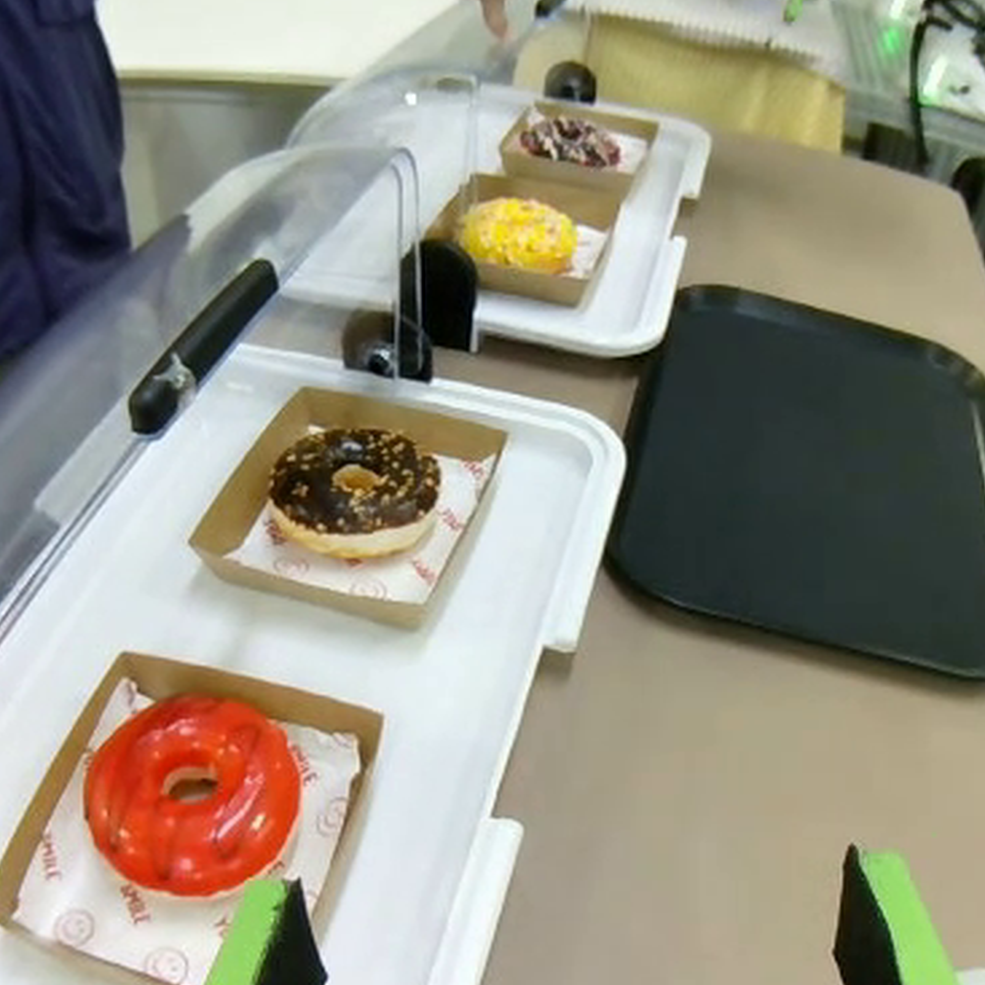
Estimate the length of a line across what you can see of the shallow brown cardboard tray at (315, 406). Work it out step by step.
Actual size ≈ 13.7 cm
Opposite edges: (233, 471), (472, 534)
Size in the image = sqrt((472 - 233)^2 + (534 - 471)^2) = 247 px
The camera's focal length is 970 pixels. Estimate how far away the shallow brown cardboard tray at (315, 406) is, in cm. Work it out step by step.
Distance = focal length * actual size / size in the image = 970 * 13.7 / 247 = 53.8 cm
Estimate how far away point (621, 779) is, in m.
0.443
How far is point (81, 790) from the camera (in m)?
0.395
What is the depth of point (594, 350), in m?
0.633
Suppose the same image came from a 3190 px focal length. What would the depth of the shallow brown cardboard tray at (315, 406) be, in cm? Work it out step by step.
Distance = focal length * actual size / size in the image = 3190 * 13.7 / 247 = 176.9 cm
